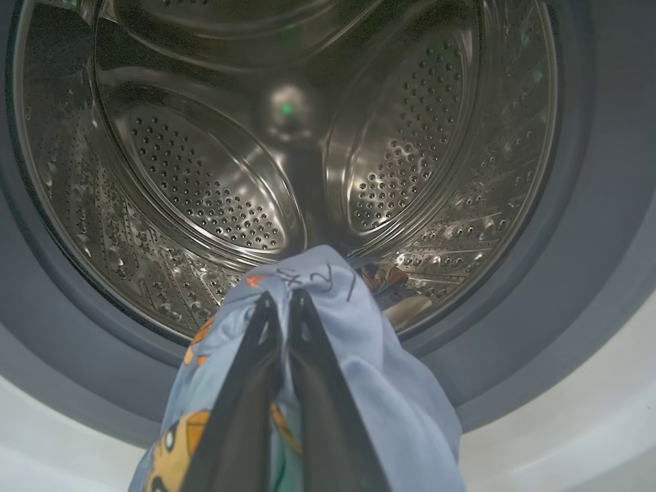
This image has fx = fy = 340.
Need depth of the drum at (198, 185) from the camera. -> Roughly 45.7 cm
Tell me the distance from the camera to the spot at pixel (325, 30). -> Roughly 35.2 cm
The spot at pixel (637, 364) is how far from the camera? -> Roughly 18.5 cm
